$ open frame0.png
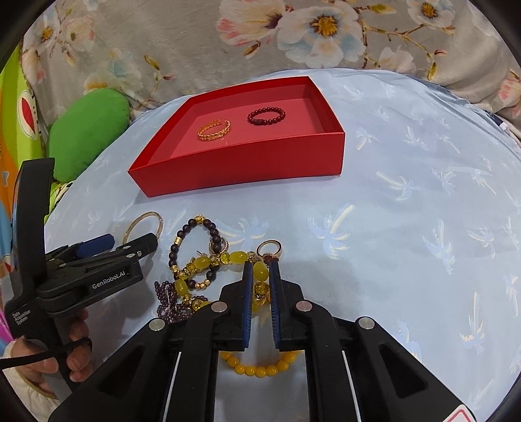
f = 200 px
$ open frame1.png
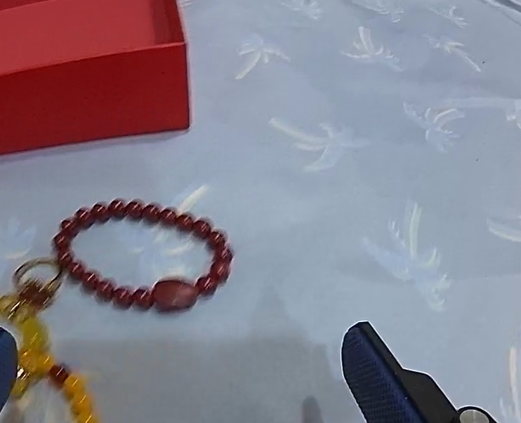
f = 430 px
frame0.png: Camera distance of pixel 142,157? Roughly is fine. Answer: I'd say 22 cm.
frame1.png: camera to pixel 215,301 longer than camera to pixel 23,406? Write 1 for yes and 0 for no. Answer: 1
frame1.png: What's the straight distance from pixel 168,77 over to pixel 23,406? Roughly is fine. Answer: Roughly 15 cm in a straight line.
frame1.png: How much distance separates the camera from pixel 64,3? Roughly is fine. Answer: Roughly 33 cm.
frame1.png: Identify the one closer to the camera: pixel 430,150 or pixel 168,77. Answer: pixel 168,77
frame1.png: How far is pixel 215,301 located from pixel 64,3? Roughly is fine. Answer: 32 cm or so.
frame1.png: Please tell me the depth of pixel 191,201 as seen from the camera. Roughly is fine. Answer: Somewhere near 19 cm.
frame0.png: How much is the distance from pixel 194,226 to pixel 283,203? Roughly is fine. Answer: roughly 9 cm
